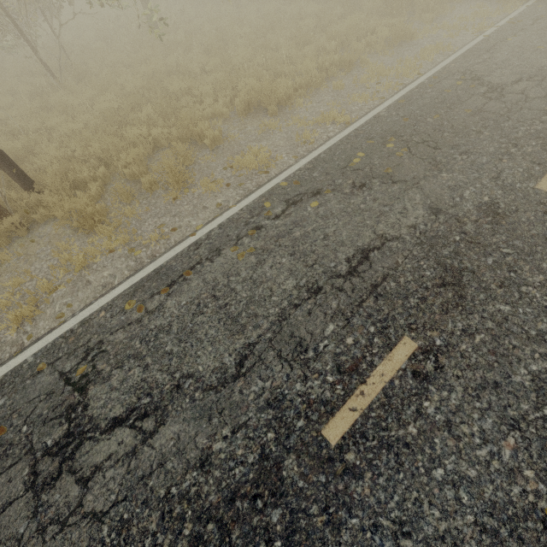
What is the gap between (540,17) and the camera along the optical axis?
7969 millimetres

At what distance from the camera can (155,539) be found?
2572 mm

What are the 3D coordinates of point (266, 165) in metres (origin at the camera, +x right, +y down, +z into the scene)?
(-0.16, -2.39, 6.05)

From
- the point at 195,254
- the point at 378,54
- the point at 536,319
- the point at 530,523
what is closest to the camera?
the point at 530,523

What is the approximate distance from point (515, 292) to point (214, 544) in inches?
171

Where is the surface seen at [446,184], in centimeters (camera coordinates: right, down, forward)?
(295, -152, 466)

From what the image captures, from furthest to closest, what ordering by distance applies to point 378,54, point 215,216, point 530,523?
point 378,54
point 215,216
point 530,523

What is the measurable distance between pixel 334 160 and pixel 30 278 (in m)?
6.19

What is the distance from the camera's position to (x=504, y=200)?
14.1ft

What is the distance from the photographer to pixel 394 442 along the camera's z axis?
2.75 m

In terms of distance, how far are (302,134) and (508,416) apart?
6101 millimetres

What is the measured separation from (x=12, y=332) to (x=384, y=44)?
11825mm

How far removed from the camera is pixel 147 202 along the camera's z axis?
585cm

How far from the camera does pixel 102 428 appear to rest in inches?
126

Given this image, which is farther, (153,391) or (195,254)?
(195,254)

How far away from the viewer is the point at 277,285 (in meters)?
3.99

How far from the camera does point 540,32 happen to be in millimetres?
7395

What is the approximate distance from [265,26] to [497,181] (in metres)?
10.5

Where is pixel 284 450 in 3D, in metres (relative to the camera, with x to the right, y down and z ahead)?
(0.11, 1.83, 2.83)

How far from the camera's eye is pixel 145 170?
21.4 ft

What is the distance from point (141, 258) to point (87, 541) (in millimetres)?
3704

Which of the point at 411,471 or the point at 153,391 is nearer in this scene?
the point at 411,471

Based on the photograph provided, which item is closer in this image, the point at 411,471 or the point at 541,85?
the point at 411,471
